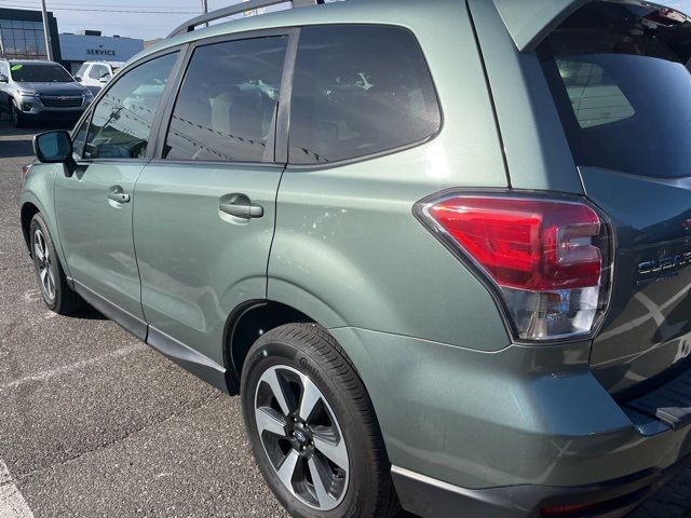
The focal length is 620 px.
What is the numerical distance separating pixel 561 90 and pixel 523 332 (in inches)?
27.8

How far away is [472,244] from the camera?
5.59 ft

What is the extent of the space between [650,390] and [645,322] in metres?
0.23

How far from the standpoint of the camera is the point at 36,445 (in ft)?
9.62

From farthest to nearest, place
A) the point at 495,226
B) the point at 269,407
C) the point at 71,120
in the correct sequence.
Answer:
the point at 71,120 → the point at 269,407 → the point at 495,226

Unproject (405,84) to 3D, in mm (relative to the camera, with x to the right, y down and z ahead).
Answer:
(189, -550, 1969)

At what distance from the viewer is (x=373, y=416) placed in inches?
78.7

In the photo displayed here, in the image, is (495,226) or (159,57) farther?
(159,57)

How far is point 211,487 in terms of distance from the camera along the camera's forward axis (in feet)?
8.68

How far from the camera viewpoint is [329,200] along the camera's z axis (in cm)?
204

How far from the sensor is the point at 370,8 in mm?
2104

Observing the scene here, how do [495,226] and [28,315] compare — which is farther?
[28,315]

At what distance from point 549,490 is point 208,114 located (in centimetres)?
207

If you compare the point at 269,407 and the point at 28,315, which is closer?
the point at 269,407

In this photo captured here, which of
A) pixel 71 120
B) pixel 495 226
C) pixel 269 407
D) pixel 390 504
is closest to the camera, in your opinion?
pixel 495 226

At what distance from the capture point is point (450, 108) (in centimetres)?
181

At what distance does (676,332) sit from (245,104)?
1.84 metres

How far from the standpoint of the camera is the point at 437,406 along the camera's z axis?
1.78 m

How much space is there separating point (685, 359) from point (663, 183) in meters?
0.61

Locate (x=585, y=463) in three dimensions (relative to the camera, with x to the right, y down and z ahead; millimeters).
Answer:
(634, 540, 1647)

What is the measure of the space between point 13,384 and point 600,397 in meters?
3.17

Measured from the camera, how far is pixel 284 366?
7.50 ft

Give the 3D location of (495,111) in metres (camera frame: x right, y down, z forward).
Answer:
(0.41, -0.41, 1.73)
